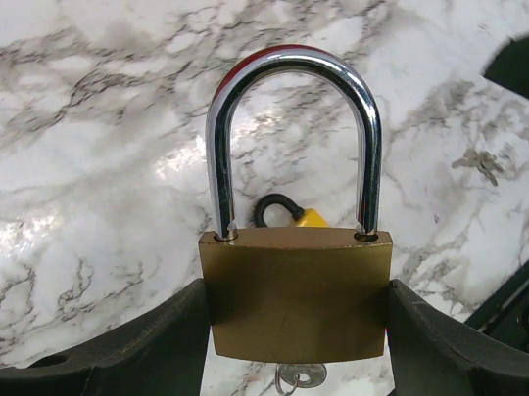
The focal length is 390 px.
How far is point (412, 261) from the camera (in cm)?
35.0
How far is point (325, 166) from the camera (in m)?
0.30
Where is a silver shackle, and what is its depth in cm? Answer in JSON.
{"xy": [270, 61], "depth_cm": 11.1}
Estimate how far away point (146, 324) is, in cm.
9.8
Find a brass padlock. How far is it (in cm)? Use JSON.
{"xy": [297, 293], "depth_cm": 13.5}
